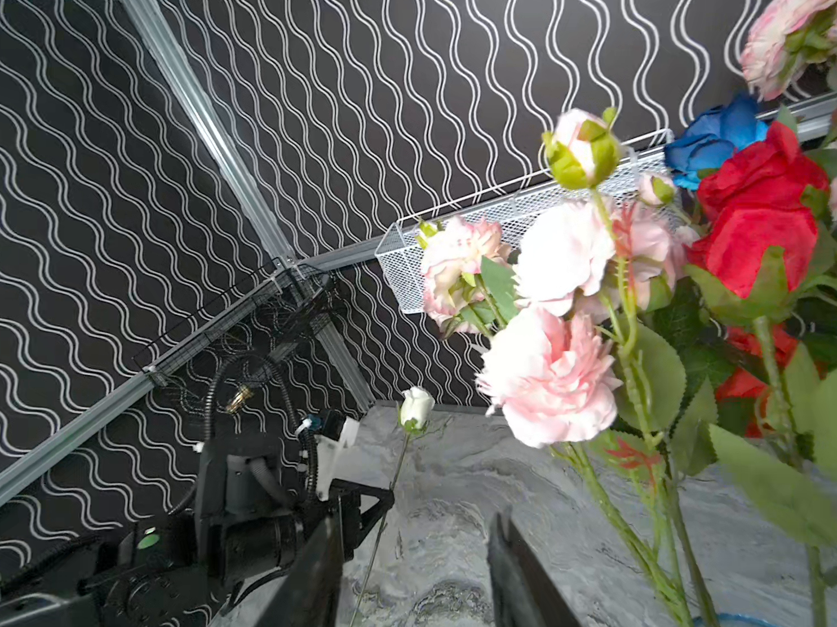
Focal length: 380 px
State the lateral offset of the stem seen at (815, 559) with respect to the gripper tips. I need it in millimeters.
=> 180 mm to the right
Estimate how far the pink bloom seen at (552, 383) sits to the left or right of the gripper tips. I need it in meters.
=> 0.069 m to the right
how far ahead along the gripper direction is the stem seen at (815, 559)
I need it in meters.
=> roughly 0.042 m
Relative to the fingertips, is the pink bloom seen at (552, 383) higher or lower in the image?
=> higher
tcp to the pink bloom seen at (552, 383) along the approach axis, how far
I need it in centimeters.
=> roughly 9.0 cm
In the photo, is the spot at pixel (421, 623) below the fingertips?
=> yes
